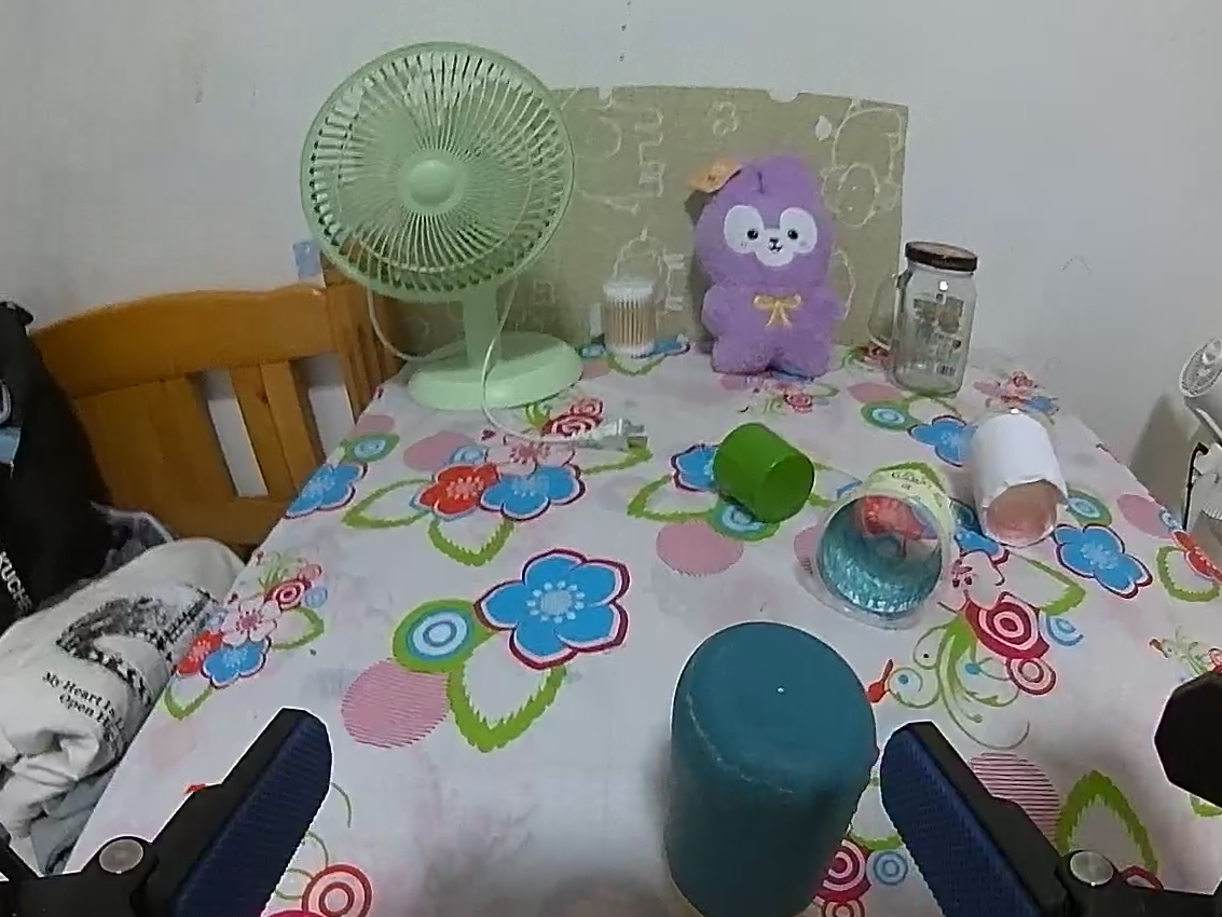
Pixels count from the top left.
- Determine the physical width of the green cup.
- 0.067 metres
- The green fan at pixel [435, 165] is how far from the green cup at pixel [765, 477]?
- 0.321 metres
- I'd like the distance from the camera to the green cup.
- 0.392 metres
